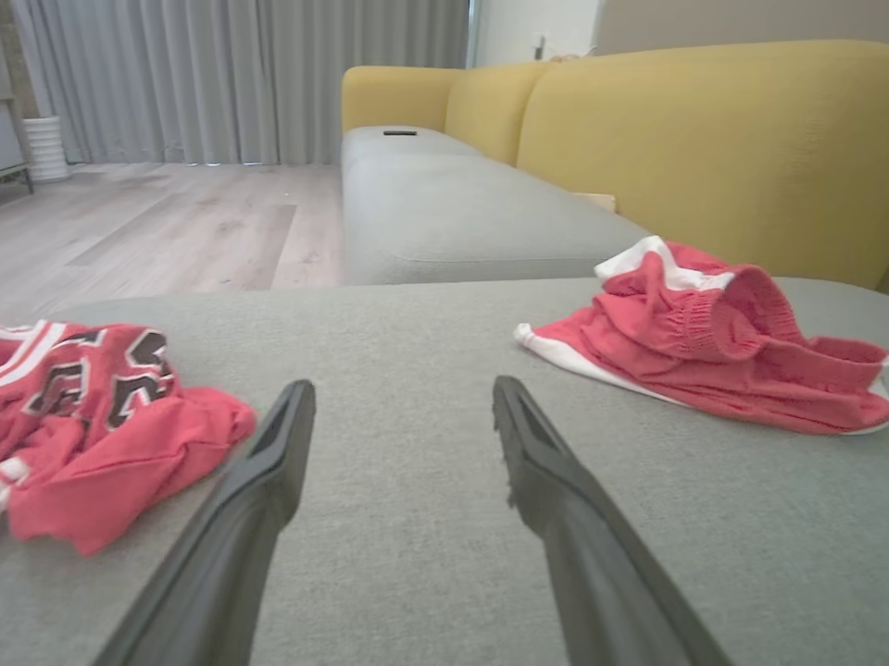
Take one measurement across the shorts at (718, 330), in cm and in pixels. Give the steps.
Actual size ≈ 10.0 cm
Endpoints: (695, 408), (738, 266)
Size in pixels = √((738 - 695)² + (408 - 266)²) = 148 px
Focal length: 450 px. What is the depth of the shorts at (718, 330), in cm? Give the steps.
Distance = focal length · actual size / size in pixels = 450 · 10.0 / 148 = 30.4 cm
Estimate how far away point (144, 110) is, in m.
3.314
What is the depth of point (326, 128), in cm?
354.4
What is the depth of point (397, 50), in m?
3.341
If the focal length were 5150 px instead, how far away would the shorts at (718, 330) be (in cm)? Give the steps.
Distance = focal length · actual size / size in pixels = 5150 · 10.0 / 148 = 348.0 cm
